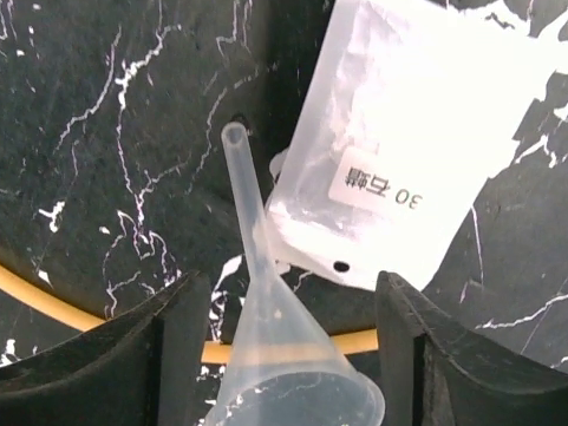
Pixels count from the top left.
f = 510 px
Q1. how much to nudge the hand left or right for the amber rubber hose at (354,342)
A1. 2.3 centimeters to the right

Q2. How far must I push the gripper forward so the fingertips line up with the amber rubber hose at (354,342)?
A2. 0.9 centimeters

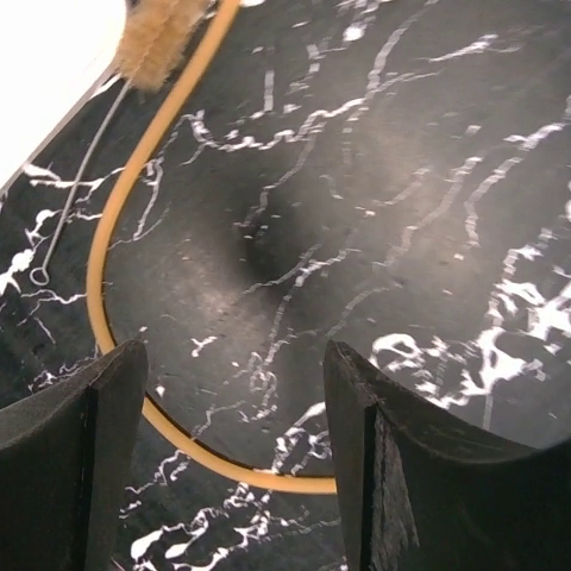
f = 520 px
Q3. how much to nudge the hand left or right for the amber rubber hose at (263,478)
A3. 1.0 centimeters to the right

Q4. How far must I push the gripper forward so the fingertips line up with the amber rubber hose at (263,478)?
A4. 1.8 centimeters

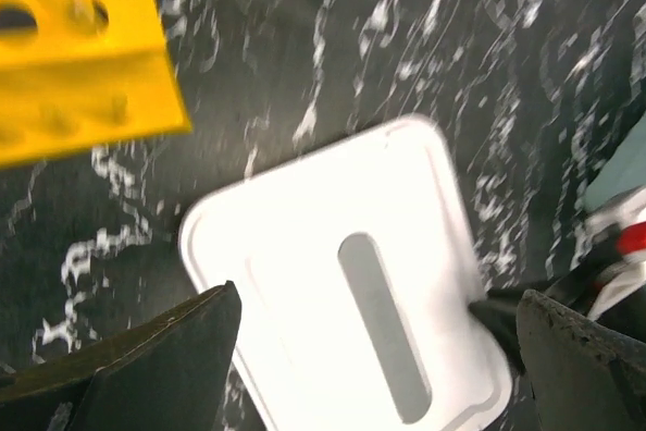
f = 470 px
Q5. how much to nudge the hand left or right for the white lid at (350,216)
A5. 2.4 centimeters to the left

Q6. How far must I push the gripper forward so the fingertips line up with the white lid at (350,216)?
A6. 18.4 centimeters

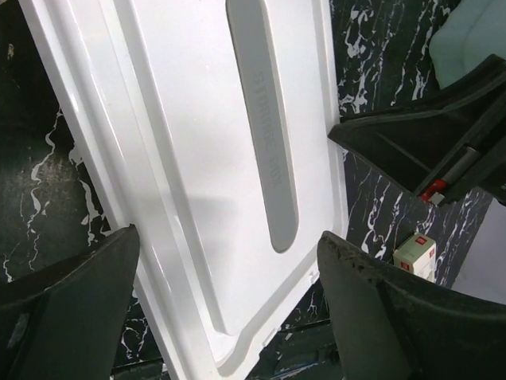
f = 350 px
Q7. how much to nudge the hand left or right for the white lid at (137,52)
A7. 3.9 centimeters to the left

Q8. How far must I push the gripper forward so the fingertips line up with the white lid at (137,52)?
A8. 6.1 centimeters

